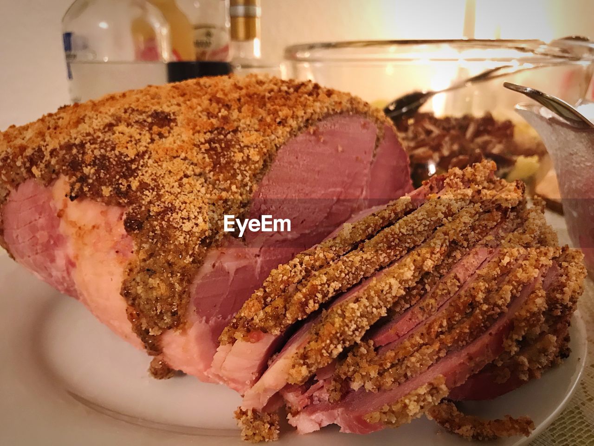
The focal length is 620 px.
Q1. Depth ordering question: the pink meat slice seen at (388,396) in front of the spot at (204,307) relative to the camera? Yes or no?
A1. yes

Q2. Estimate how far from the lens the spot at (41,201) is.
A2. 27.6 centimetres

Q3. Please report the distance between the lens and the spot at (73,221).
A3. 26.3 centimetres

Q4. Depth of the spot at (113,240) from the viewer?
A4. 25.1 centimetres

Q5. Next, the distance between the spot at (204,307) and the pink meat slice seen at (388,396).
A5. 8.3 centimetres

